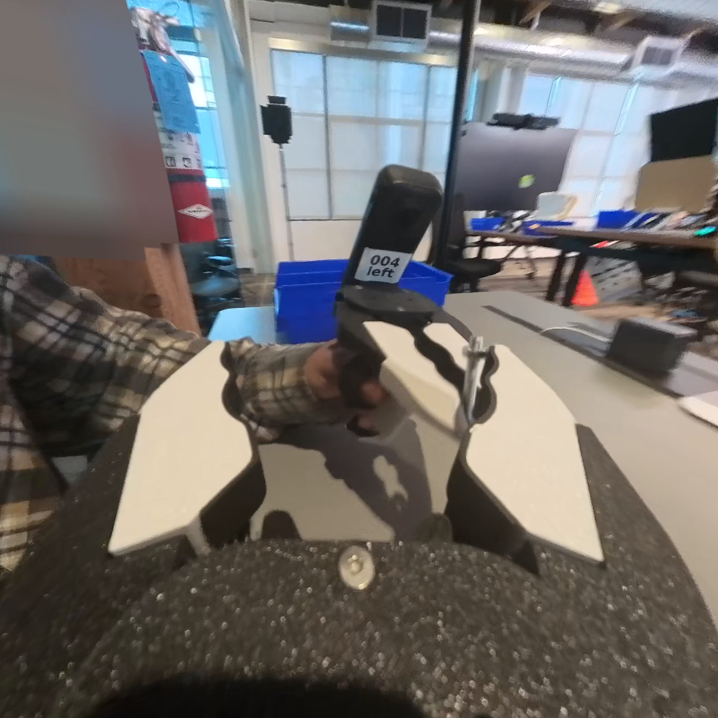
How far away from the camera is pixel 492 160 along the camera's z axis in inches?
147.84

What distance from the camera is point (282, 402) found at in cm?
27.0

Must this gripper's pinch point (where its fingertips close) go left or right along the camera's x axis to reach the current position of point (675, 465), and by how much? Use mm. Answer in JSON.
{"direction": "right", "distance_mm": 286}

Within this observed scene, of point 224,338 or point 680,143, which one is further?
point 680,143

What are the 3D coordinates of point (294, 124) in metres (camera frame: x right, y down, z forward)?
(-0.885, -3.199, 4.107)

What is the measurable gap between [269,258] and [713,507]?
464.9 centimetres

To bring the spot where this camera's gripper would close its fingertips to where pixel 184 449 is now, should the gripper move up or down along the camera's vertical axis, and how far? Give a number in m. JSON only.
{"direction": "down", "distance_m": 0.031}

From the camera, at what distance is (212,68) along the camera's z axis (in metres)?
3.323

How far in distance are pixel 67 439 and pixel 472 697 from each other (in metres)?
0.434

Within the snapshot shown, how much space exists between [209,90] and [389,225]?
4795mm

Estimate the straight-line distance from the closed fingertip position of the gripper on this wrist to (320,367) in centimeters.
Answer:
11.1

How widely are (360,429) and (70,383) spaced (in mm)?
298

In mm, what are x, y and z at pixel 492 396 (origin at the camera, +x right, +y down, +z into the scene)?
(41, 12, 92)

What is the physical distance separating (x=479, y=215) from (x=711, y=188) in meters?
3.585

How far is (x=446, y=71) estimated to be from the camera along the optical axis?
13.956 feet

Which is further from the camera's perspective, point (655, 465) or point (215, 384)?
point (655, 465)

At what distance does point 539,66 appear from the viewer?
159.96 inches

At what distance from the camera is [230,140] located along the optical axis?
3712mm

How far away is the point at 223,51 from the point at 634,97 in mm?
6298

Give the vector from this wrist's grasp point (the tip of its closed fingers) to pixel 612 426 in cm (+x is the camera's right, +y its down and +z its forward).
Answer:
(26.9, 8.1, 17.6)

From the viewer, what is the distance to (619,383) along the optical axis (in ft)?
1.299

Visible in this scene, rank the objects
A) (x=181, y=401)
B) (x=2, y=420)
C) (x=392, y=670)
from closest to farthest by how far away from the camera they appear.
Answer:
(x=392, y=670)
(x=181, y=401)
(x=2, y=420)

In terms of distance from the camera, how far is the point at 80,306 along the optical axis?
1.032 ft

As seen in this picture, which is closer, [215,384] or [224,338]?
[215,384]

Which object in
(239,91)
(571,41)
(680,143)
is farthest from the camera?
(571,41)

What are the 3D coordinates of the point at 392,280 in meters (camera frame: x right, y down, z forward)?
(0.028, -0.065, 0.250)

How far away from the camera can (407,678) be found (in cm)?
3.9
